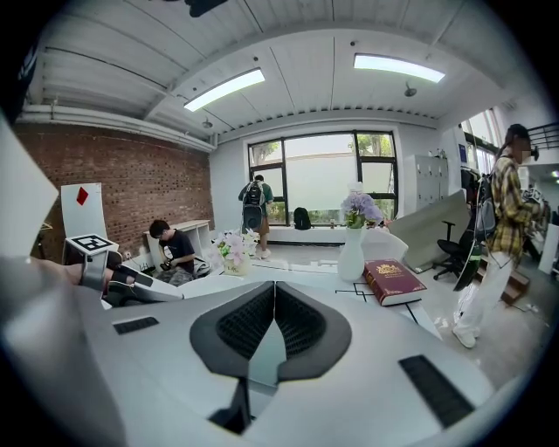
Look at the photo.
Find the distance between the spot at pixel (391, 187) and the camera. Answer in meters.
Answer:
2.46
Work out how far the spot at pixel (251, 161) is from the camera's viewpoint. Answer in meters.
Answer:
3.32
How far is the spot at pixel (311, 213) from me, looking through this camera? Answer in meters.
Answer:
3.09
Camera-to-spot at pixel (242, 257) range? Answer in meters.
Answer:
0.48
depth of the spot at pixel (267, 139)
Answer in meters.
Answer:
3.03
Let me check the distance from the spot at pixel (391, 187) to the spot at pixel (267, 139). Answer in meters.
Answer:
3.23
